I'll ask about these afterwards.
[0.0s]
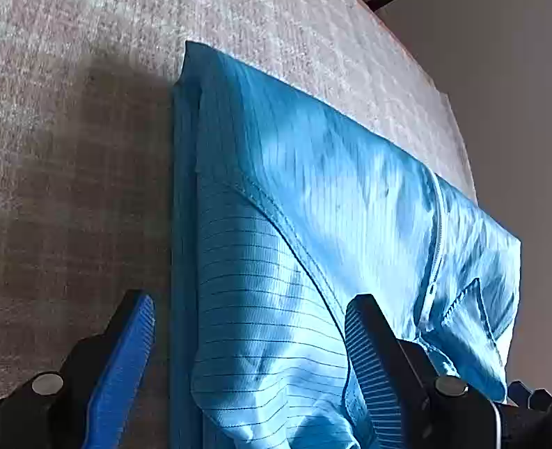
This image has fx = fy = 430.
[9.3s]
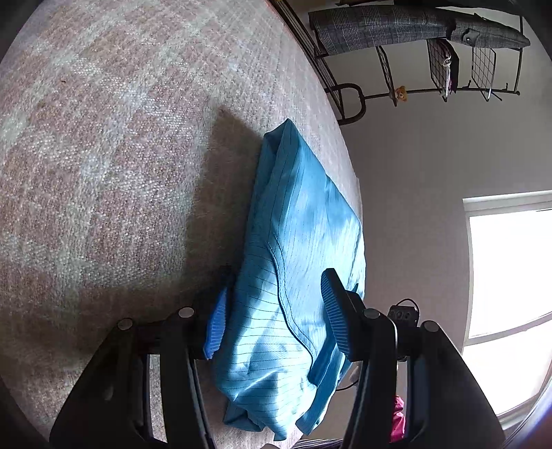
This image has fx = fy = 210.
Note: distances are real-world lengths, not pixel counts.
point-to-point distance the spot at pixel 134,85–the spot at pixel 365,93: 1580 millimetres.
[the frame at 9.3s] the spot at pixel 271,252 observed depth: 130 millimetres.
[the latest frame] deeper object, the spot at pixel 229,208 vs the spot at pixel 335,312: The spot at pixel 229,208.
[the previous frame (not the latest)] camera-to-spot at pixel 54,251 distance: 165 millimetres.
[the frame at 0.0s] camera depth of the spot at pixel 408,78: 591 millimetres.
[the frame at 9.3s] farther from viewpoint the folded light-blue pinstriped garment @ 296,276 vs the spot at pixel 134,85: The folded light-blue pinstriped garment @ 296,276.
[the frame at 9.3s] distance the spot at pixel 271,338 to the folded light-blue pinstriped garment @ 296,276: 48 millimetres.
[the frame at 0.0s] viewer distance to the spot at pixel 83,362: 83 millimetres.
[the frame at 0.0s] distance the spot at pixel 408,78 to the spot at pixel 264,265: 519 millimetres.
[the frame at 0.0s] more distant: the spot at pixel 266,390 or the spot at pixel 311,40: The spot at pixel 311,40.
